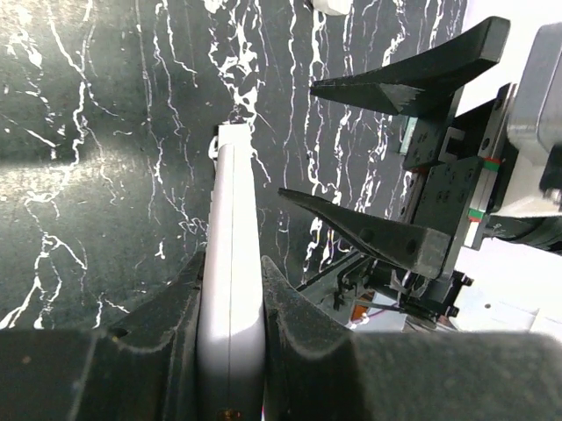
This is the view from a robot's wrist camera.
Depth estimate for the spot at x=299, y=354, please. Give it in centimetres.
6.1
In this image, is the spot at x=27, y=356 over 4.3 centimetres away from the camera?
no
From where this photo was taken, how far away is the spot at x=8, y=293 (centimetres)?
21.8
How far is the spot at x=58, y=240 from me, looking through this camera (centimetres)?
23.3
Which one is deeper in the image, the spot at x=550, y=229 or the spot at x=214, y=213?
spot at x=550, y=229
